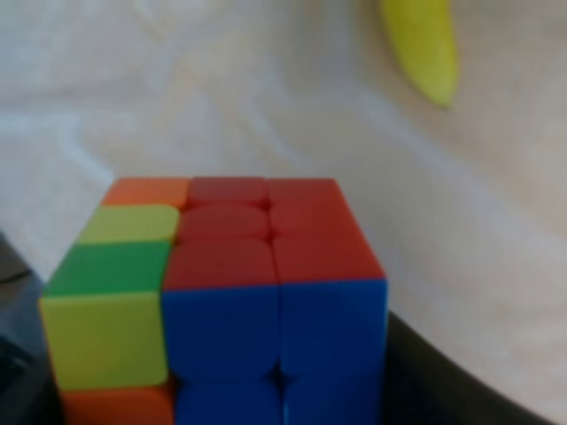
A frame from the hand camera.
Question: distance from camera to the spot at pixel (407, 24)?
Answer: 272 millimeters.

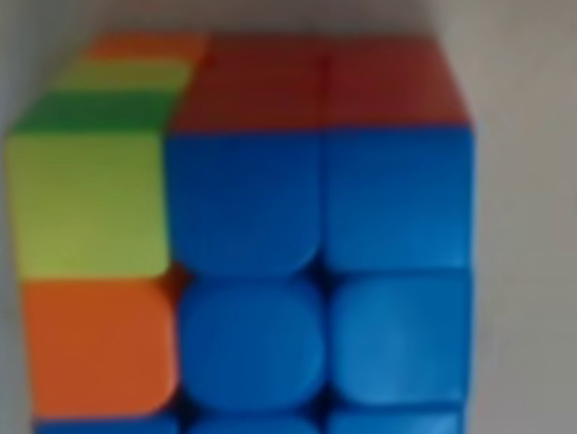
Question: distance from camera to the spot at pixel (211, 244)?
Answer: 145 millimeters.

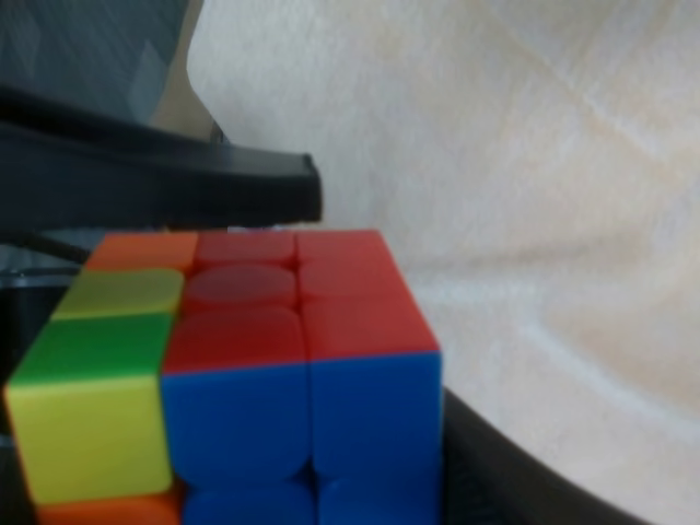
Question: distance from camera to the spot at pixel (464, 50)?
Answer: 298 millimeters.

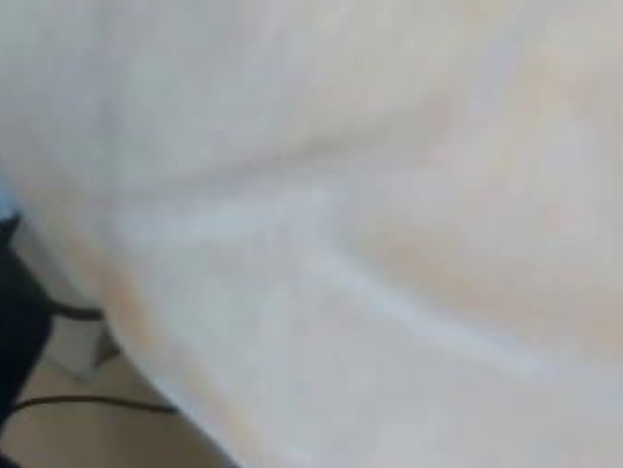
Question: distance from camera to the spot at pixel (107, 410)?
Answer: 581 millimeters.

